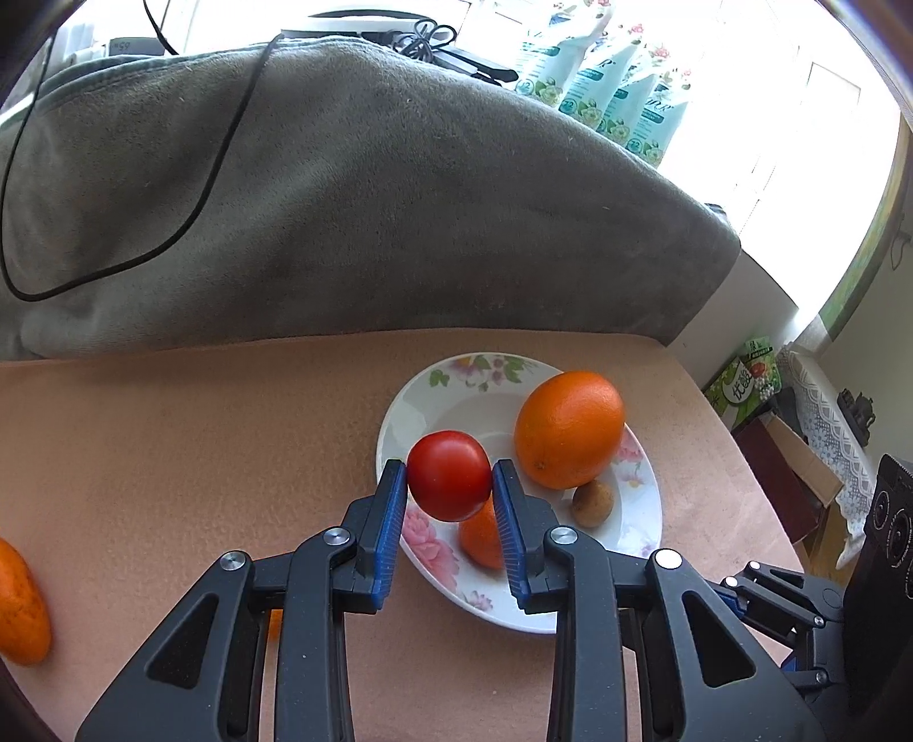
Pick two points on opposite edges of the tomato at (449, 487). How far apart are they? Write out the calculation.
Actual span ≈ 3.2 cm
Edges: (446, 430), (452, 522)
Span in the image = √((452 - 446)² + (522 - 430)²) = 92 px
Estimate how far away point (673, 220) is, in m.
0.241
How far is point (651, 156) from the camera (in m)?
0.362
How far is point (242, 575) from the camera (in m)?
0.059
